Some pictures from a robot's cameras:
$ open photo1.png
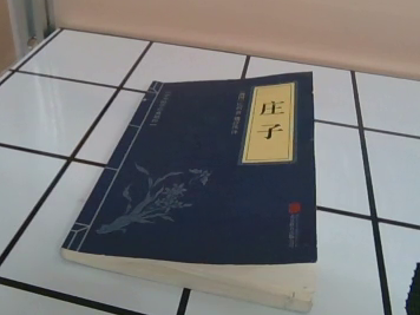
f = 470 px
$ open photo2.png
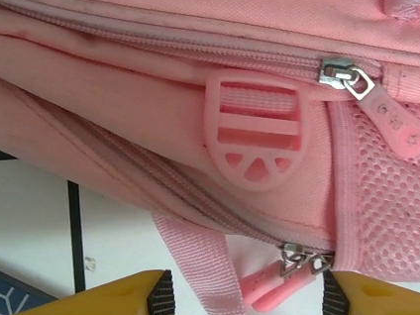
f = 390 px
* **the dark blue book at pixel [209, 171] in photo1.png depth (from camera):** 284 mm
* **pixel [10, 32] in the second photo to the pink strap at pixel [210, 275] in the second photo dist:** 106 mm
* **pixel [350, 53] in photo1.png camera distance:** 476 mm
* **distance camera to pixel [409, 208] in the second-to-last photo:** 306 mm
